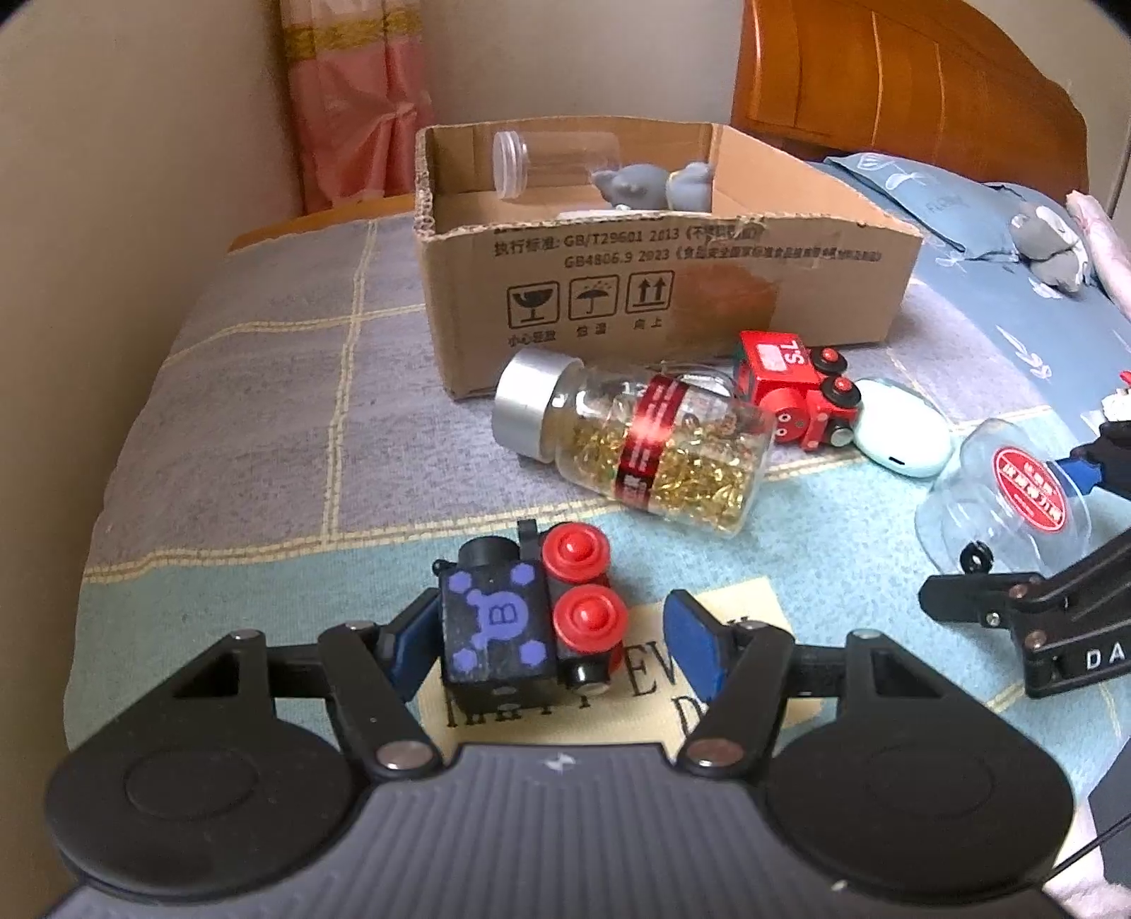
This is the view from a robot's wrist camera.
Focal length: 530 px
- The jar at pixel (669, 448) — how long is it?
1. 9.2 cm
2. 23.2 cm
3. 14.6 cm
4. 5.8 cm
- 1. 9.2 cm
- Which is at a greater distance from the camera, the jar at pixel (669, 448) or the translucent white plastic container at pixel (528, 157)?
1. the jar
2. the translucent white plastic container
- 2. the translucent white plastic container
- Measured side to side, is the jar at pixel (669, 448) larger than 2 cm?
1. No
2. Yes
- 2. Yes
